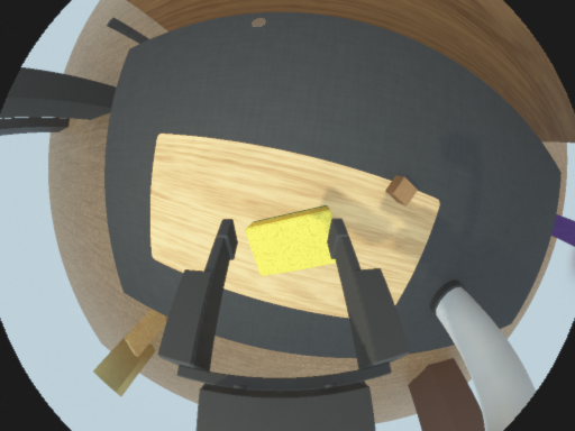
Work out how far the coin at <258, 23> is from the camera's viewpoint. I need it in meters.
Depth: 0.194 meters.
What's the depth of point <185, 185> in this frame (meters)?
Somewhere near 0.274 meters.
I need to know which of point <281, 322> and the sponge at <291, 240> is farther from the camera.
Point <281, 322> is the more distant one.
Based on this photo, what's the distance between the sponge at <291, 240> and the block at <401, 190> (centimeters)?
I get 16.0 centimeters.
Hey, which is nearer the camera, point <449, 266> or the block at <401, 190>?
The block at <401, 190> is closer.
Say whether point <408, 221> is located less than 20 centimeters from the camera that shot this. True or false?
false
